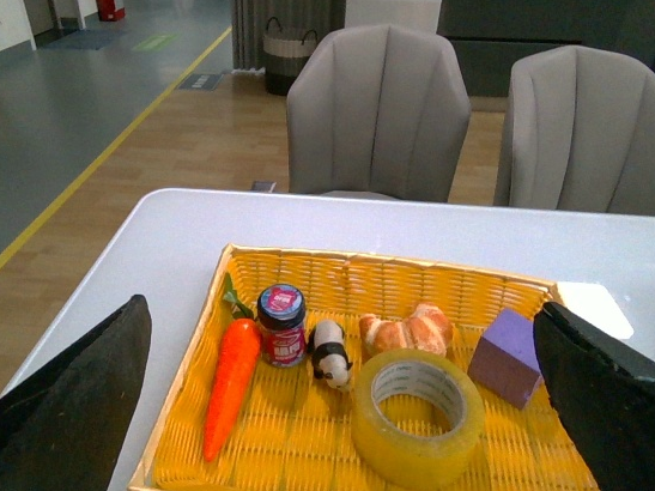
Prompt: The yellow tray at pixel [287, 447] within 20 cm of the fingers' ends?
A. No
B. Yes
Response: A

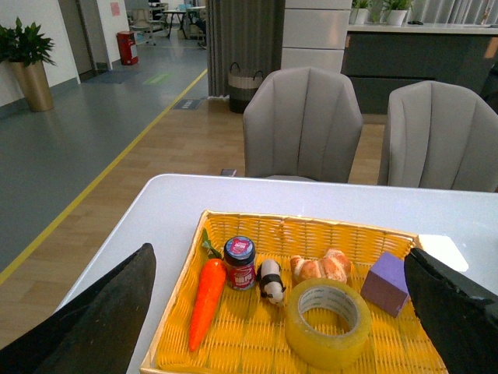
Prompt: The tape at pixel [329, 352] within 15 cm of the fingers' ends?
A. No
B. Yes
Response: A

